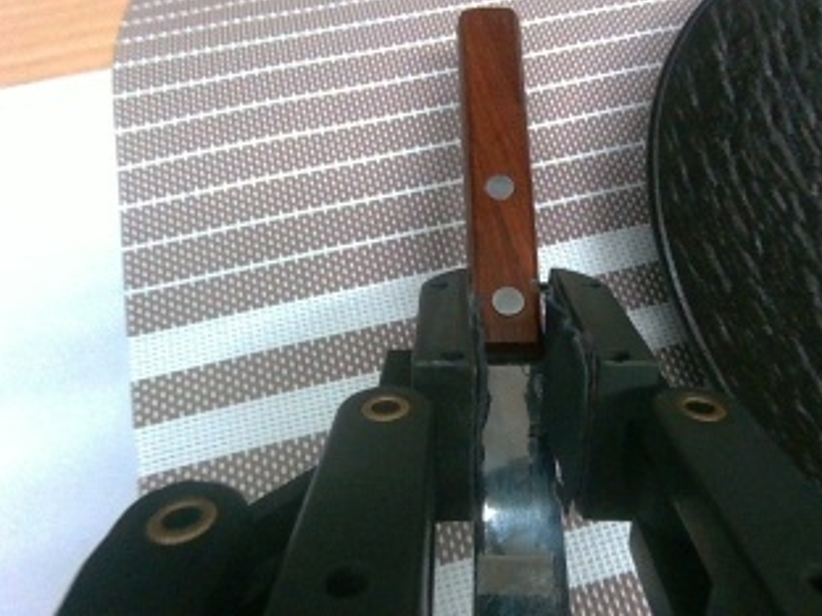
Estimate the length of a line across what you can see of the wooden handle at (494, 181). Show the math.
Actual size ≈ 1.2 cm
Edge pixels: (467, 183), (530, 180)
Size in the image = √((530 − 467)² + (183 − 180)²) = 63 px
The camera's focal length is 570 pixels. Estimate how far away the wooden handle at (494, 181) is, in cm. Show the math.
Depth = focal length × actual size / size in the image = 570 × 1.2 / 63 = 10.9 cm
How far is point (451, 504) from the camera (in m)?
0.08
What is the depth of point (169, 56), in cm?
17.4
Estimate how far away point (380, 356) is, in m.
0.14
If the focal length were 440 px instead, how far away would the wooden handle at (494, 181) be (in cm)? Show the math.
Depth = focal length × actual size / size in the image = 440 × 1.2 / 63 = 8.4 cm
